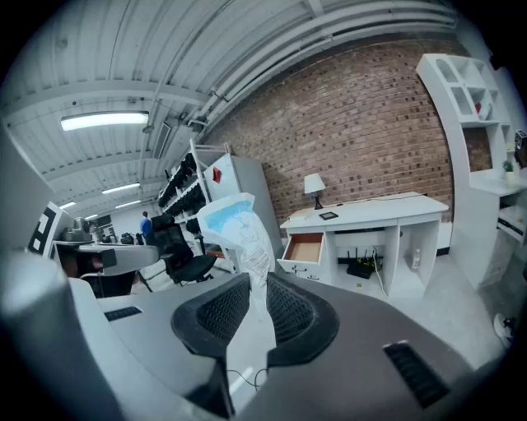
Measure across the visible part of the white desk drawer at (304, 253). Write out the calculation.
True size: about 30.0 cm
Endpoints: (284, 251), (322, 256)
Size in pixels = sqrt((322 - 284)^2 + (256 - 251)^2) = 38 px
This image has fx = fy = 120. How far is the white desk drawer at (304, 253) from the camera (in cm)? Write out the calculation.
Distance = focal length * true size / size in pixels = 120 * 30.0 / 38 = 94.7 cm
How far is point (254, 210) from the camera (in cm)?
132.9
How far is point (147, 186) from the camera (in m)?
4.184
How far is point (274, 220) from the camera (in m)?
1.621
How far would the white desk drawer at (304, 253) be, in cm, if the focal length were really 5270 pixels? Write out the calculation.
Distance = focal length * true size / size in pixels = 5270 * 30.0 / 38 = 4160.5 cm
